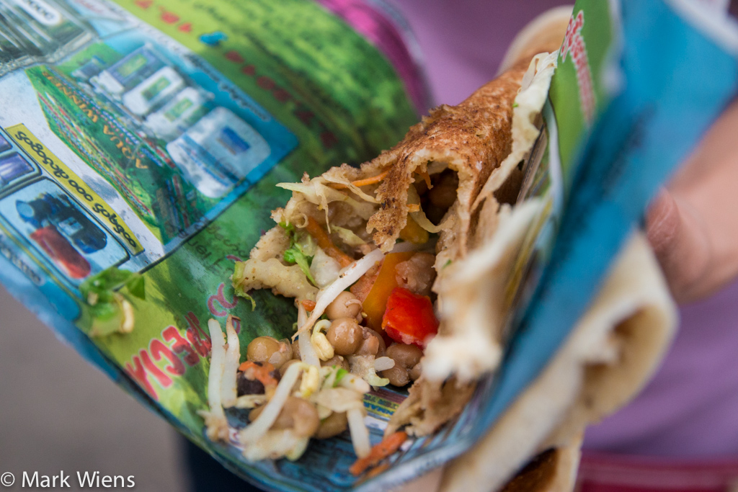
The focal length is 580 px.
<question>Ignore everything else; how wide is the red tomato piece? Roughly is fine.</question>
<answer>14 mm</answer>
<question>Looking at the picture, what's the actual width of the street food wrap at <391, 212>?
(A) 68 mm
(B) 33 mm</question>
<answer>(A) 68 mm</answer>
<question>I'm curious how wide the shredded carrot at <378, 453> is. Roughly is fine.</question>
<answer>3 mm</answer>
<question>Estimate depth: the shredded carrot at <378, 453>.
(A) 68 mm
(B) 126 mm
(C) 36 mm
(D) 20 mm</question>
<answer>(B) 126 mm</answer>
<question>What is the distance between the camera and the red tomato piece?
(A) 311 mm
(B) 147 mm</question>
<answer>(B) 147 mm</answer>
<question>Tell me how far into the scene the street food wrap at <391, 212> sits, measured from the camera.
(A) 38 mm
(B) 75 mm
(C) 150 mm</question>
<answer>(C) 150 mm</answer>
